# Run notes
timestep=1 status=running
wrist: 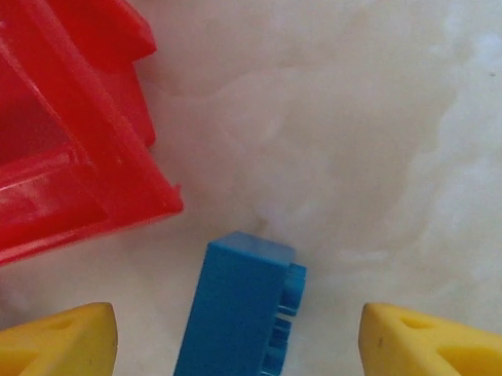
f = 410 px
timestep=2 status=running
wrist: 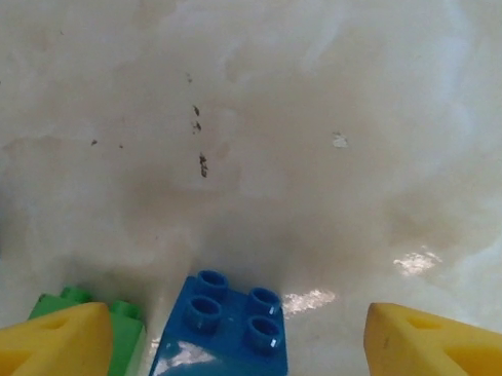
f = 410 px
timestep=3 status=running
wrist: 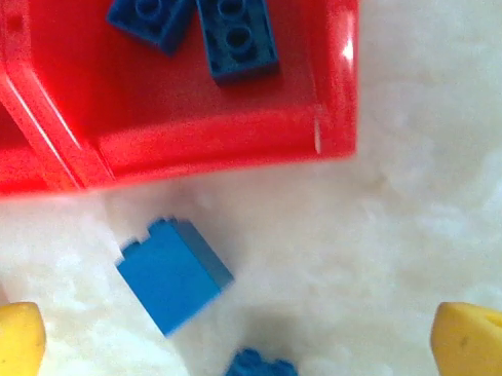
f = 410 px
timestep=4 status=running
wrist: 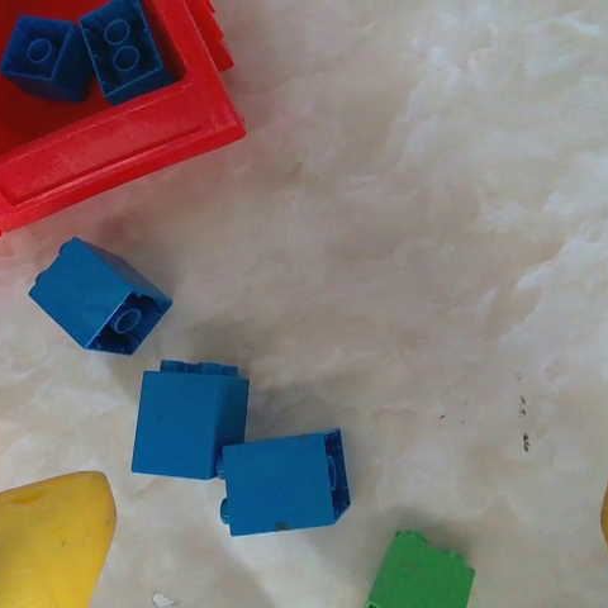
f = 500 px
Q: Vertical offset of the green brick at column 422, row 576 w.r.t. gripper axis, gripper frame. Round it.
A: Just 3 inches down.
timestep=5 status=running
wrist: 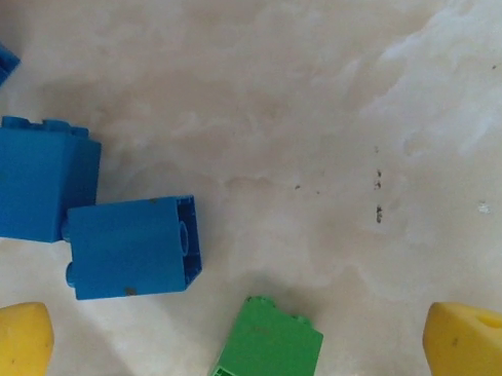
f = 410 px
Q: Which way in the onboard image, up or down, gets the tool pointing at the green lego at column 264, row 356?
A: I'd say down.
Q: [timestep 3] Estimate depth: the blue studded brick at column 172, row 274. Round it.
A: 7 inches or so.
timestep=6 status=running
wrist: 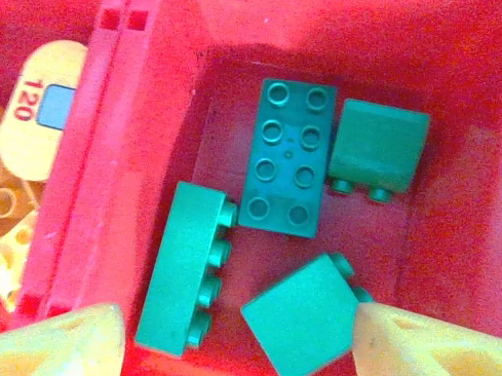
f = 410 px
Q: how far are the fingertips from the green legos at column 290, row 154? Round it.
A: My estimate: 3 inches.
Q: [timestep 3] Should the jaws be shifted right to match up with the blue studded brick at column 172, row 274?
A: No.
